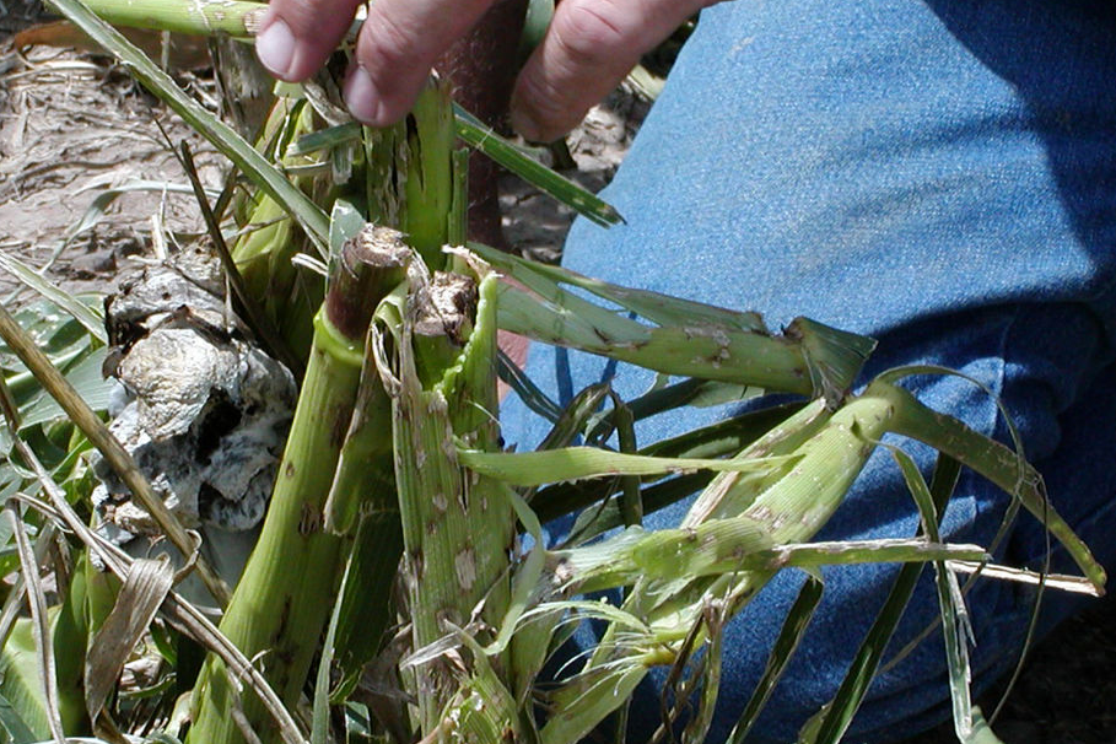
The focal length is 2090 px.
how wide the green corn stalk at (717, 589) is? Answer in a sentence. That'd be about 2.4 centimetres.
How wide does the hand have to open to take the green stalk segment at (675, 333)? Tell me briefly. Just about 1.8 centimetres.
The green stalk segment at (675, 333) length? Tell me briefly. Roughly 10.4 centimetres at its longest.
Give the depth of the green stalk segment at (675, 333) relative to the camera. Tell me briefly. Roughly 53.3 centimetres from the viewpoint.
